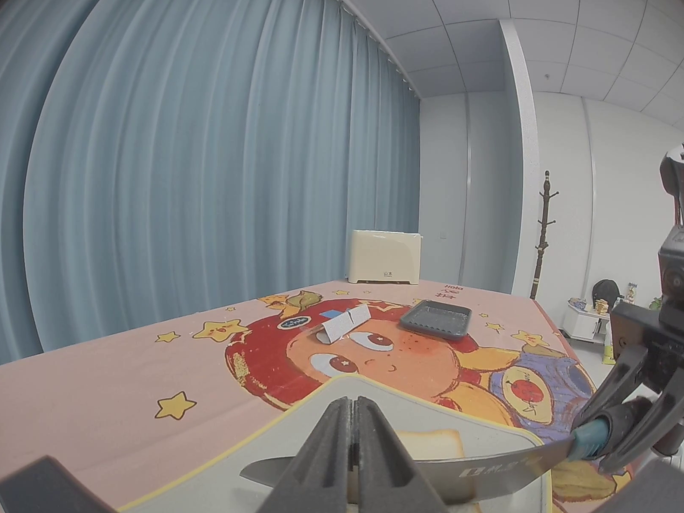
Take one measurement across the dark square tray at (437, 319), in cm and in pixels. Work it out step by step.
Real span ≈ 11.3 cm
Endpoints: (405, 313), (468, 326)
Apparent span = √((468 − 405)² + (326 − 313)²) = 64 px
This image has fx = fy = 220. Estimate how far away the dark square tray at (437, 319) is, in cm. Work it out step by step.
Depth = focal length × real span ÷ apparent span = 220 × 11.3 ÷ 64 = 38.8 cm
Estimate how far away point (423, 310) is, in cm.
42.1
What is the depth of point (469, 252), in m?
2.473
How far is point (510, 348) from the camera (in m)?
0.276
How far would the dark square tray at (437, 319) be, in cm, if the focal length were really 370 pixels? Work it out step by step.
Depth = focal length × real span ÷ apparent span = 370 × 11.3 ÷ 64 = 65.3 cm
